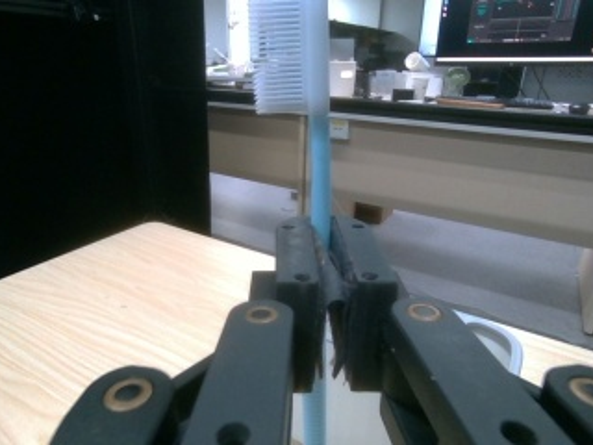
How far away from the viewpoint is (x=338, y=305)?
3.23 inches

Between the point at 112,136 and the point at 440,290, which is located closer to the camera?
the point at 112,136

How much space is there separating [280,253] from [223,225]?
2.230 meters

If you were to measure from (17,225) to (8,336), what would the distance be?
1024mm

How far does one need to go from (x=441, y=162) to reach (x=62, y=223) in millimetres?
1351

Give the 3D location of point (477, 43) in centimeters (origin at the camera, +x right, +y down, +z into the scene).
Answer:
(70.8, -70.3, 159.6)

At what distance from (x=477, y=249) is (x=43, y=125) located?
1.899 meters

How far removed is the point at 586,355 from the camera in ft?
1.336

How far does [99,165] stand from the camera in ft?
4.670

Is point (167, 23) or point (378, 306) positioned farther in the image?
point (167, 23)

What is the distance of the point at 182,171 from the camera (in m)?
1.511

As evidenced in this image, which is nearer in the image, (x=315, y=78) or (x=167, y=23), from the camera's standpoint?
(x=315, y=78)

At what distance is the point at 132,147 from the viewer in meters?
1.496

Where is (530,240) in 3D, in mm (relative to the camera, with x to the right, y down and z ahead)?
(1206, 91, 2105)

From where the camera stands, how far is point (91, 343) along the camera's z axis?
15.88 inches

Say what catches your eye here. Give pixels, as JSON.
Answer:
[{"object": "toothbrush", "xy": [317, 186]}]

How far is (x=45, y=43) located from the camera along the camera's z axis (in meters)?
1.198

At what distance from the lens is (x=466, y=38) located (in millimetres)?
1608
